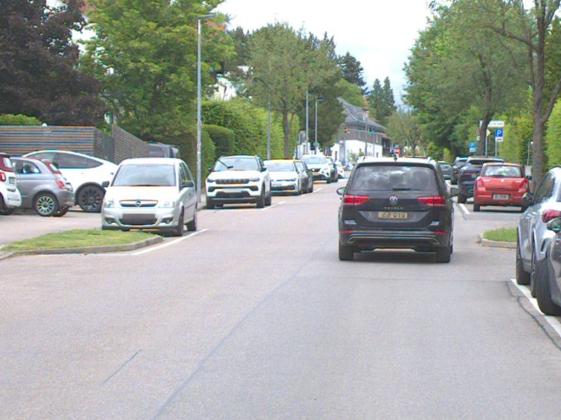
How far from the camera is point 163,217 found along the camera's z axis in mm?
43134

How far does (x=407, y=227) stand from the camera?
31.9 metres

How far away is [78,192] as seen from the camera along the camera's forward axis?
53433 mm

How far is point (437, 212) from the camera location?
105 feet

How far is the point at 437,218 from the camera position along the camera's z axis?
3199 centimetres

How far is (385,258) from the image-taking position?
3228cm

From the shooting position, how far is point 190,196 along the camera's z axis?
142 feet

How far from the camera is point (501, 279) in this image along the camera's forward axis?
92.4ft

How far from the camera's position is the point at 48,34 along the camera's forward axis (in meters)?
79.0
